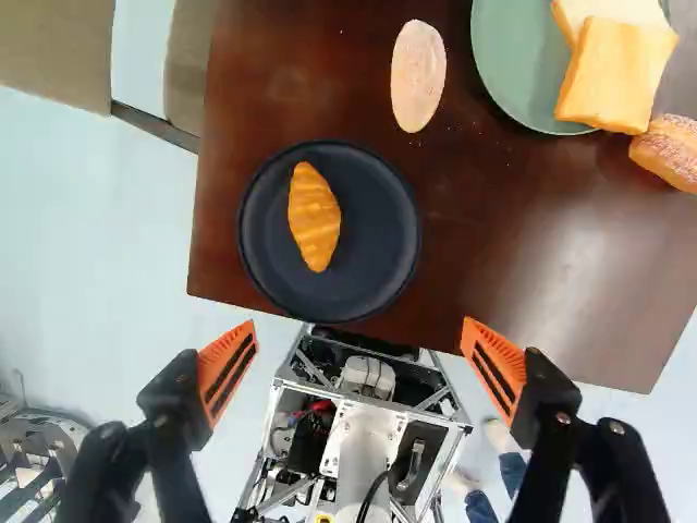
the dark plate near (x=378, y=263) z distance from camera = 38.3 cm
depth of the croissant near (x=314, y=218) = 32.5 cm
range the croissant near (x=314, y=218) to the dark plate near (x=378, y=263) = 11.6 cm
